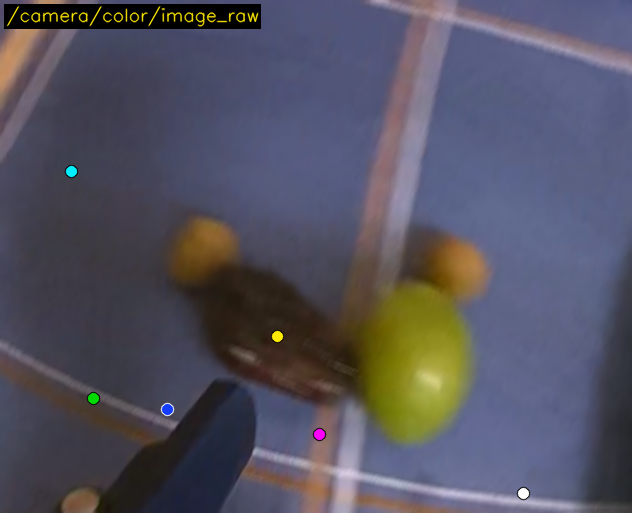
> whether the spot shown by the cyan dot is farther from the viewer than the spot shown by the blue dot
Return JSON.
{"result": true}
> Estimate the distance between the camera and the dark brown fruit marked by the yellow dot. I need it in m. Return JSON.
{"result_m": 0.178}
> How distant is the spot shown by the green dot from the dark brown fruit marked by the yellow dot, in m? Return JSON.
{"result_m": 0.081}
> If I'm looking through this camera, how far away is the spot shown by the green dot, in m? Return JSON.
{"result_m": 0.196}
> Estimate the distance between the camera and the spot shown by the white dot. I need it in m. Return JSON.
{"result_m": 0.173}
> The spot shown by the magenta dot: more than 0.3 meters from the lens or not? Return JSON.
{"result": false}
